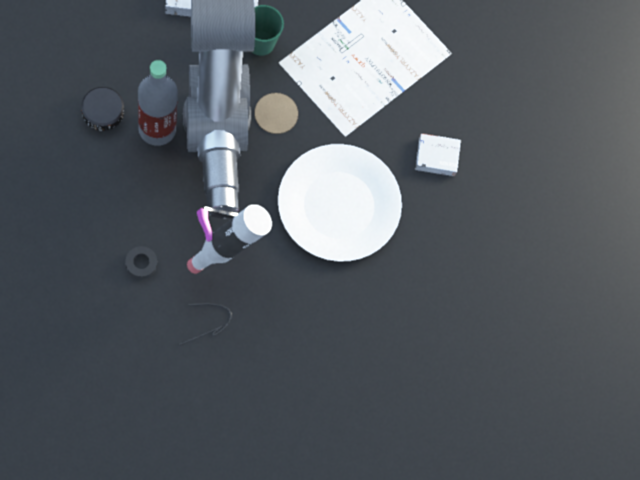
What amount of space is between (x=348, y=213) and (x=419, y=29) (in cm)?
44.2

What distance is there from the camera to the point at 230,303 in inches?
136.60

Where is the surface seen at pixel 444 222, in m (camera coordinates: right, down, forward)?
(0.252, -0.035, 3.565)

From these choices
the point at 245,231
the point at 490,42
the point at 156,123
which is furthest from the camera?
the point at 490,42

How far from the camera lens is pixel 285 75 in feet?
11.925

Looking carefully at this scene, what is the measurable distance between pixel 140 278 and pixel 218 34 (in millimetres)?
535

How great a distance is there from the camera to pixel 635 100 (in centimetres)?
369.1

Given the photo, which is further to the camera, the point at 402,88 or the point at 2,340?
the point at 402,88

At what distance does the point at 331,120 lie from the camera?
3.612 meters

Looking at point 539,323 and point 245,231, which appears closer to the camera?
point 245,231

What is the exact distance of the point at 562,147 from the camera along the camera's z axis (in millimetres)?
3641

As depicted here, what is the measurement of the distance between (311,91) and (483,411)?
29.42 inches

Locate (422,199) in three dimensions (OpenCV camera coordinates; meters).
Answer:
(0.208, -0.082, 3.576)

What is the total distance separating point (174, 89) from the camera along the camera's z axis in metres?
3.385

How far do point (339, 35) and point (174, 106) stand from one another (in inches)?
17.58

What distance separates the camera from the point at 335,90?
363.4 cm

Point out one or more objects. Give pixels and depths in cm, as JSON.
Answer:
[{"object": "plate", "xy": [339, 202], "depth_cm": 355.3}, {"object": "bottle", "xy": [157, 106], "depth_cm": 337.7}]

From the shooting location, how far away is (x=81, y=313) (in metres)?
3.435
